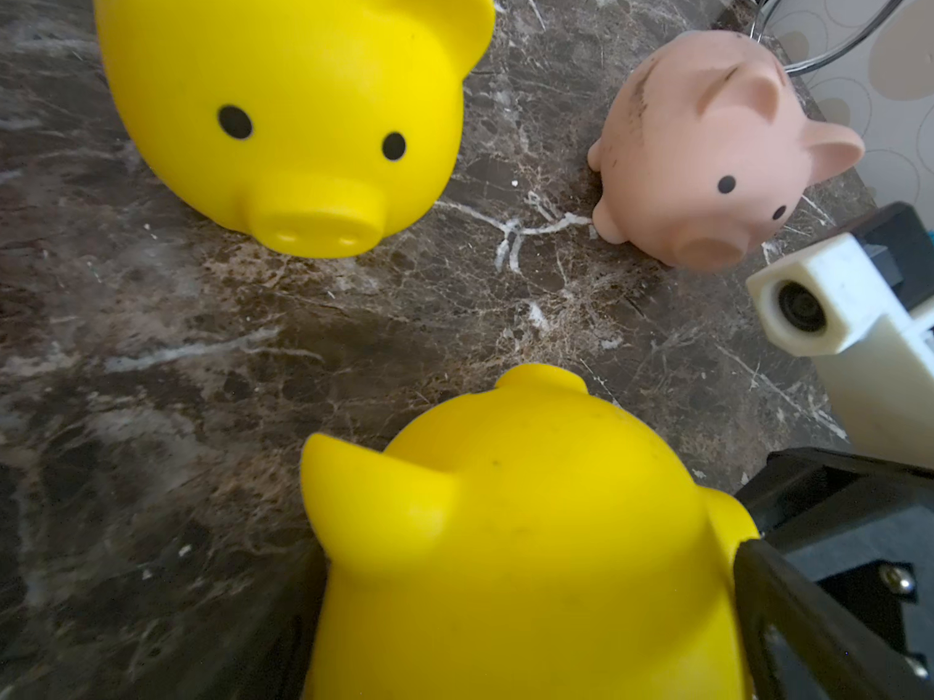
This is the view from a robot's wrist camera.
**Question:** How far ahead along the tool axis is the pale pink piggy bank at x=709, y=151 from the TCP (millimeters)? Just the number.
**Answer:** 136

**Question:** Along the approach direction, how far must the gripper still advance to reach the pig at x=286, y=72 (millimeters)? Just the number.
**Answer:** 49

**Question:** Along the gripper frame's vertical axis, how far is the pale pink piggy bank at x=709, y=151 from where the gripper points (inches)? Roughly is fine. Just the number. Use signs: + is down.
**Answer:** -3

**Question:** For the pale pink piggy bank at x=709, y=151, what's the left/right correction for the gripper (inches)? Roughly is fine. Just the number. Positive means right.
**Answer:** 3

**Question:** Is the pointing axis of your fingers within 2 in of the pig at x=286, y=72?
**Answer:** no

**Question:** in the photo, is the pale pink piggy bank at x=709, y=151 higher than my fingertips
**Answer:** yes

